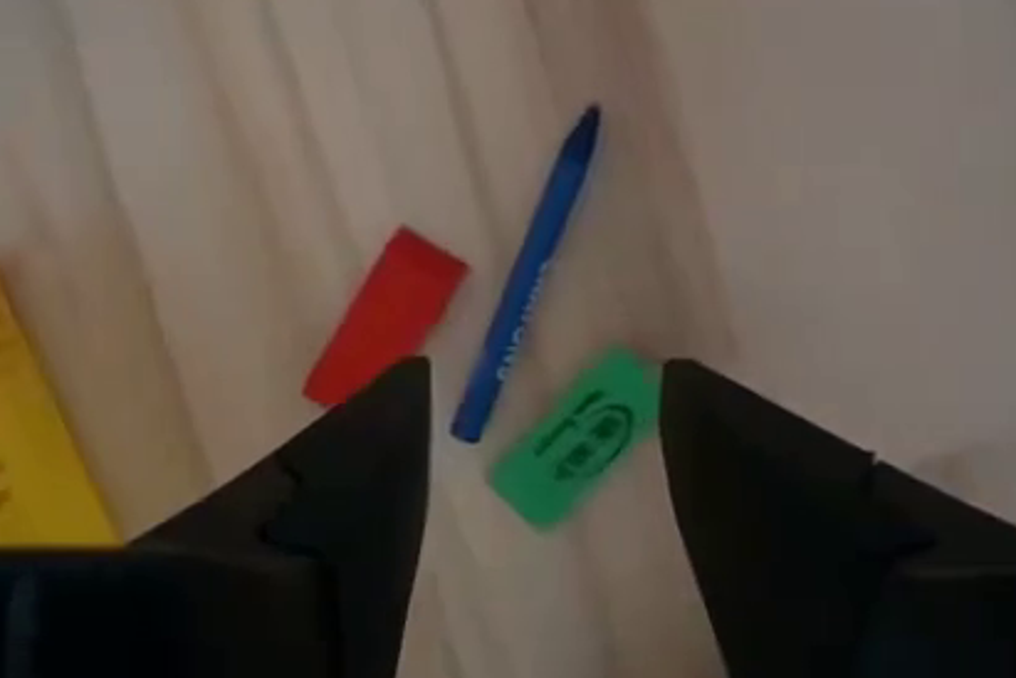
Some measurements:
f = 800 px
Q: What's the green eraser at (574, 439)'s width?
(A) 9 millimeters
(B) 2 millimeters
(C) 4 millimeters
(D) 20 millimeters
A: (D)
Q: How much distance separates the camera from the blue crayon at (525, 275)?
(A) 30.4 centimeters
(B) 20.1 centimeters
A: (B)
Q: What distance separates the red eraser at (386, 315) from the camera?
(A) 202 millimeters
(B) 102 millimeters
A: (A)
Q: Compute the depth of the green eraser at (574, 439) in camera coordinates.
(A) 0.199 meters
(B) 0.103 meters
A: (A)
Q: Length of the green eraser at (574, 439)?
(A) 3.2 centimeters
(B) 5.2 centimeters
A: (B)
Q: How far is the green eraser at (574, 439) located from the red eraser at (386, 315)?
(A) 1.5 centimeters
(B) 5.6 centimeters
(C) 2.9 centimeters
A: (B)
